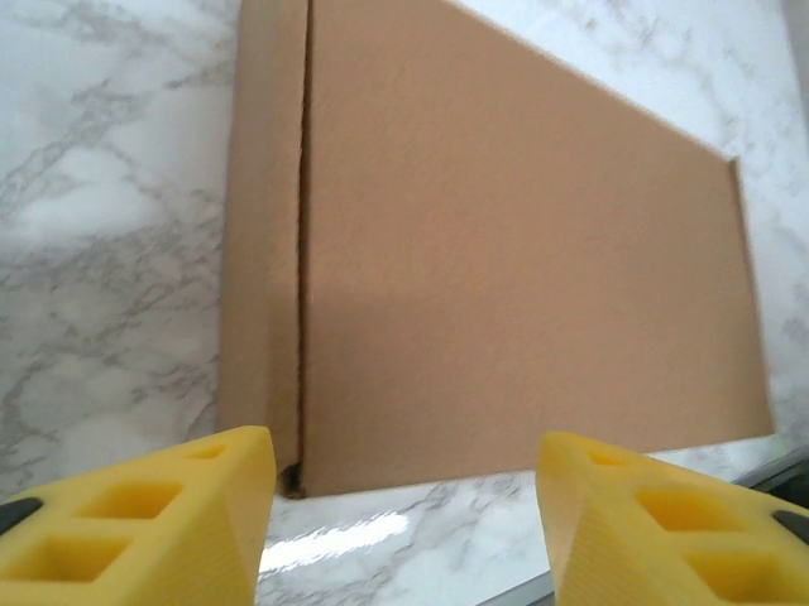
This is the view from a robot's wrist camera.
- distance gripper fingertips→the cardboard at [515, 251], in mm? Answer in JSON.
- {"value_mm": 94}
